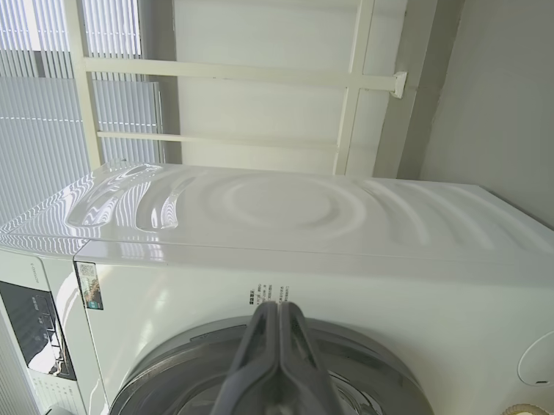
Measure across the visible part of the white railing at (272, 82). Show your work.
Actual size: about 91.6 cm
Edges: (75, 82), (404, 82)
Size in pixels = 404 - 75 = 329 px
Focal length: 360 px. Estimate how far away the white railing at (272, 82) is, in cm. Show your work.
Distance from the camera = focal length * actual size / size in pixels = 360 * 91.6 / 329 = 100.2 cm
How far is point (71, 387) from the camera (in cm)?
48.7
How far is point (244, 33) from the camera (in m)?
1.018
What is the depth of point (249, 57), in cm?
104.6
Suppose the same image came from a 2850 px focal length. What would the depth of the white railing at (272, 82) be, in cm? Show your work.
Distance from the camera = focal length * actual size / size in pixels = 2850 * 91.6 / 329 = 793.5 cm
